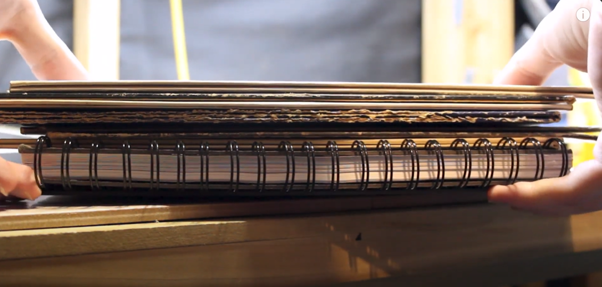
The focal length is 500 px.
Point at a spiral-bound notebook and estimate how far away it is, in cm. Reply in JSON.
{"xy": [289, 165], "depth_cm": 23.5}
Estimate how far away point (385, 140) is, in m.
0.255
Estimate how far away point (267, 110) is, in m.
0.233
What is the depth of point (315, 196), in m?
0.255
